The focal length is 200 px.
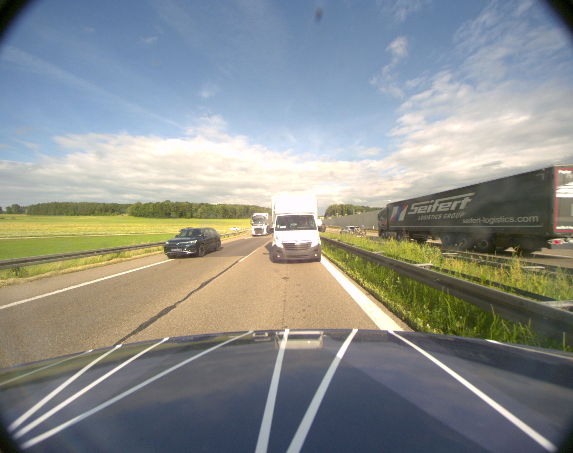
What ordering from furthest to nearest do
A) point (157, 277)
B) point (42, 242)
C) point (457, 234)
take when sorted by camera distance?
point (42, 242)
point (457, 234)
point (157, 277)

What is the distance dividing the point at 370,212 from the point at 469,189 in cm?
5324

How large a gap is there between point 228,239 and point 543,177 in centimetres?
2782

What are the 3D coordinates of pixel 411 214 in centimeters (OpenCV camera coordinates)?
(1091, -125, 1773)

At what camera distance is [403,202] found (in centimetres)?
1881

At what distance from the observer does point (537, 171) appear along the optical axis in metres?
8.70

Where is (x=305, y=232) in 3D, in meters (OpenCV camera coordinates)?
(0.77, 0.14, 8.62)

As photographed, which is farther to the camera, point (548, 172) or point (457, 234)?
point (457, 234)

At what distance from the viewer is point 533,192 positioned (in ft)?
28.8

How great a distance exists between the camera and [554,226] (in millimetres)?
8149

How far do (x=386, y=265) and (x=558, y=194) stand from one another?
934 cm

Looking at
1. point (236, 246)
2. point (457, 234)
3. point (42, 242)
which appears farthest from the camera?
point (42, 242)

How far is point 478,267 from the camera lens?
4.92 m

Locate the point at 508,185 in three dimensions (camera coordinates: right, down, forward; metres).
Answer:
(10.88, -2.10, 9.90)

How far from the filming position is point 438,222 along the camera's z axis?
14393mm

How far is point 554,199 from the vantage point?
319 inches

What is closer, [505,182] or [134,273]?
[134,273]

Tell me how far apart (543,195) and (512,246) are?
2.62 m

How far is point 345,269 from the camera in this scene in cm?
690

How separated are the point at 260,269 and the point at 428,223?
46.8 feet

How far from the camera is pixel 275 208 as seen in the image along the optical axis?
9.21m

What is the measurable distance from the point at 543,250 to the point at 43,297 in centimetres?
1769
